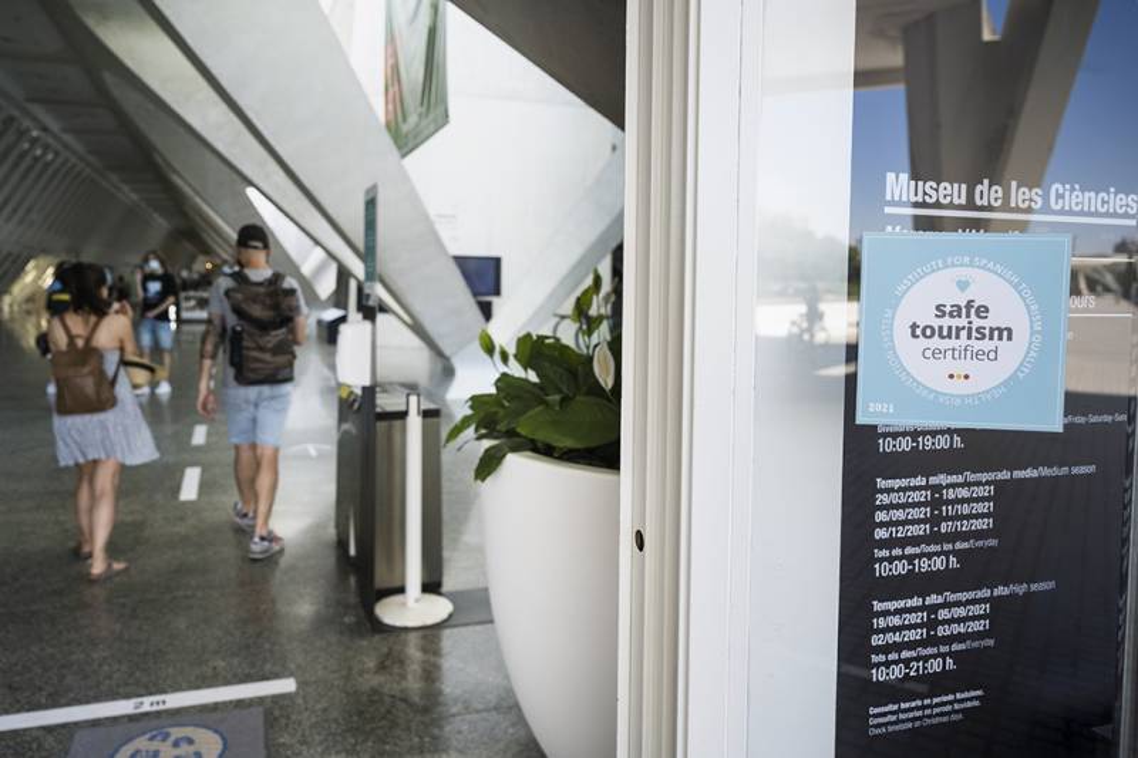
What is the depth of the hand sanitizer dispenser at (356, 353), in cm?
399.8
